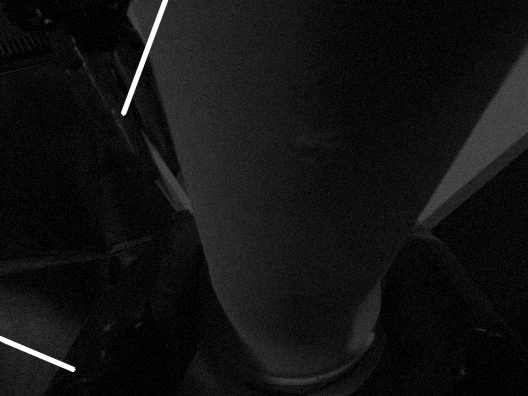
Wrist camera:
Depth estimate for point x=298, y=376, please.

0.087 metres.

